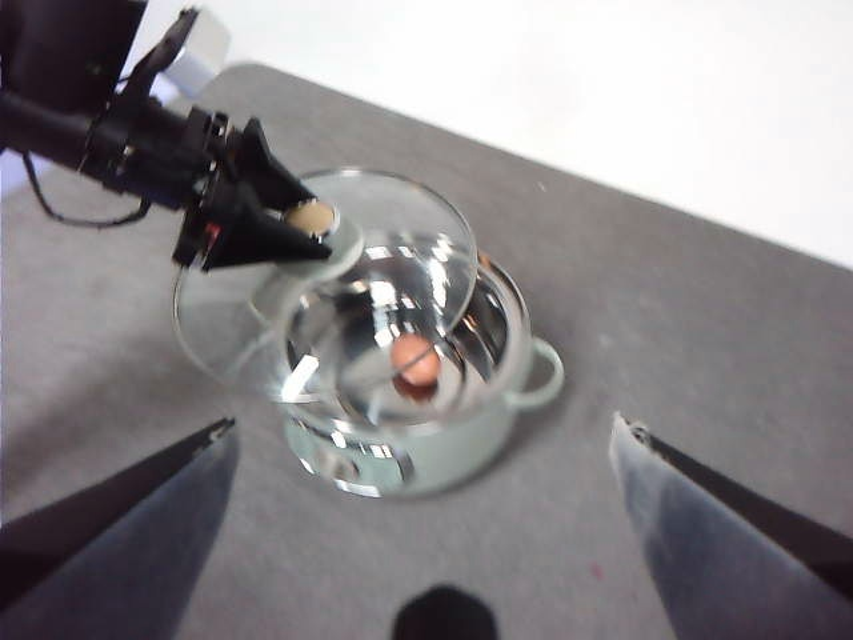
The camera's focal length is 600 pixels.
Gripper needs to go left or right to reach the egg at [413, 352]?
Left.
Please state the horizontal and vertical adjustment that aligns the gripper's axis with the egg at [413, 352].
Left 2.1 cm and down 16.7 cm.
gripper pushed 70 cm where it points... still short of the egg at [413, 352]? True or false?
False.
